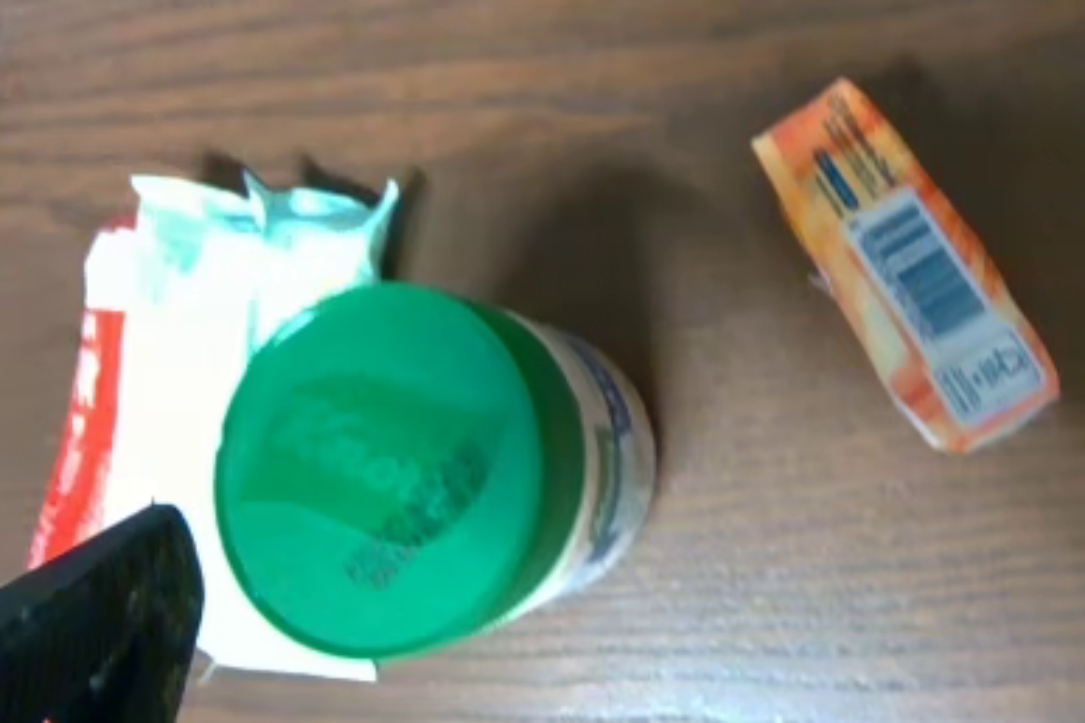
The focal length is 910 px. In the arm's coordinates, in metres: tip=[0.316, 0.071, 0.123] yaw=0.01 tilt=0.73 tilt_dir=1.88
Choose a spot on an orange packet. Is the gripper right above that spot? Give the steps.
Orange packet: at (951, 346)
Going straight down, the gripper lands at: (785, 525)
Error right in the picture ≈ 0.037 m
Error up in the picture ≈ 0.035 m
Picture right, in the arm's axes = (cos(yaw), sin(yaw)) = (cos(0.01), sin(0.01)) = (1.000, 0.010)
Picture up, in the arm's axes = (-sin(yaw), cos(yaw)) = (-0.010, 1.000)
Move = error right × picture right + error up × picture up = 0.037 × (1.000, 0.010) + 0.035 × (-0.010, 1.000) = (0.037, 0.035) m
Target = tip + move = (0.316, 0.071) + (0.037, 0.035) = (0.353, 0.106) m
Length of the move = √(0.037² + 0.035²) = 0.051 m
Lined up (within 0.02 m)? 0.051 ≥ 0.02, so no
